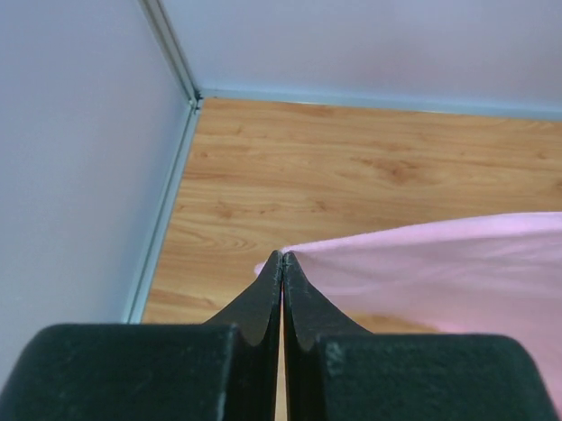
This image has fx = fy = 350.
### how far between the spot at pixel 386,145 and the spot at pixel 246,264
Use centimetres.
36.8

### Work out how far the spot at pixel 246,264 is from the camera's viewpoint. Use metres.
0.640

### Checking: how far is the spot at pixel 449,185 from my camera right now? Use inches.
26.3

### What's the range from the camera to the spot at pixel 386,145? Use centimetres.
71.4

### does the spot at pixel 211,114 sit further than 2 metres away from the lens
No.

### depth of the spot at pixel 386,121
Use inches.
29.1

